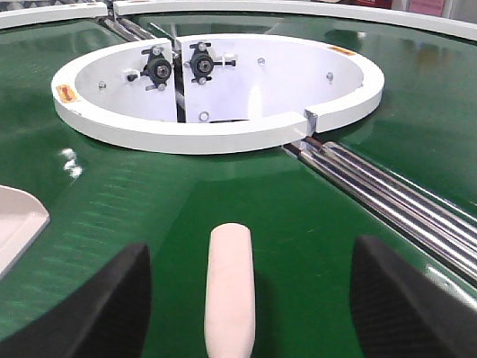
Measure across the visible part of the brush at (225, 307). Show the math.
Real size ≈ 3.7 cm
Endpoints: (205, 307), (254, 307)
Size in pixels = 254 − 205 = 49 px
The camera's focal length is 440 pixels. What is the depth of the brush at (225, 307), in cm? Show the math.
Depth = focal length × real size / size in pixels = 440 × 3.7 / 49 = 33.2 cm
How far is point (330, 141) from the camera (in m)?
0.715
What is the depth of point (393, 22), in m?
1.471
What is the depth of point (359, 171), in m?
0.630
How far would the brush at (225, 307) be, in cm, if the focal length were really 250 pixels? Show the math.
Depth = focal length × real size / size in pixels = 250 × 3.7 / 49 = 18.9 cm
